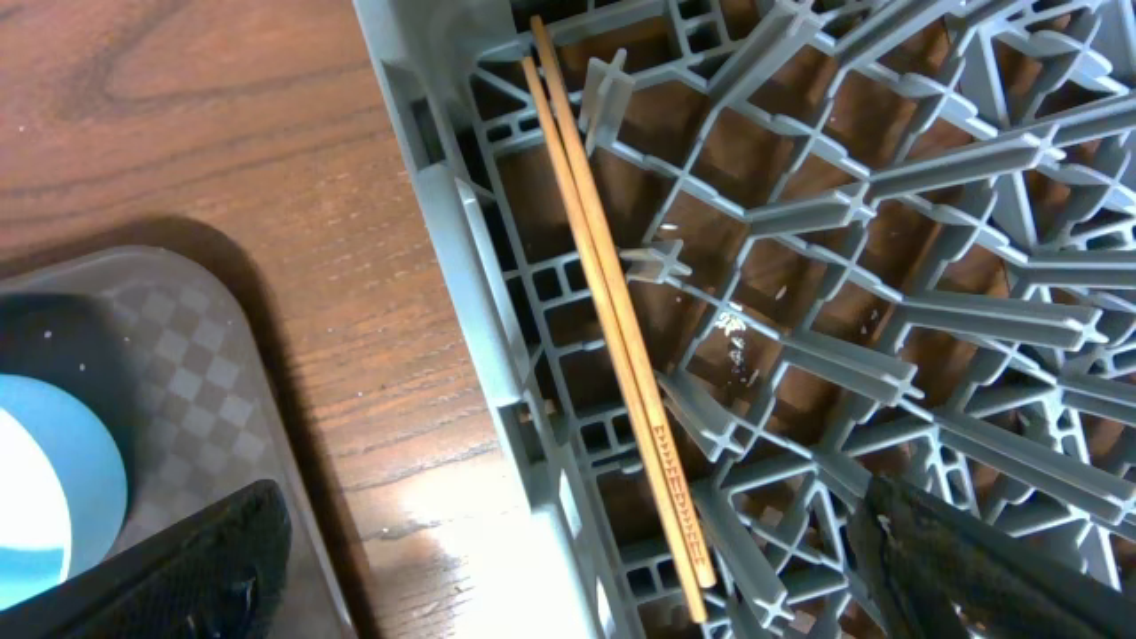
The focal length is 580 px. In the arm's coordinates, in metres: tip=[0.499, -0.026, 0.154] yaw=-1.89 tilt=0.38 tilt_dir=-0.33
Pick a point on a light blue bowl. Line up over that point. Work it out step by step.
Light blue bowl: pixel (61, 460)
Going straight down, the gripper lands at: (562, 383)
Error right in the image ≈ -0.193 m
Error up in the image ≈ -0.028 m
Image right, in the arm's axes = (cos(yaw), sin(yaw)) = (cos(-1.89), sin(-1.89)) = (-0.314, -0.949)
Image up, in the arm's axes = (-sin(yaw), cos(yaw)) = (0.949, -0.314)
Move = error right × image right + error up × image up = -0.193 × (-0.314, -0.949) + (-0.028) × (0.949, -0.314) = (0.034, 0.192) m
Target = tip + move = (0.499, -0.026) + (0.034, 0.192) = (0.533, 0.166) m
Distance to move = √(0.034² + 0.192²) = 0.195 m
Lined up before the move (within 0.02 m)? 0.195 ≥ 0.02, so no
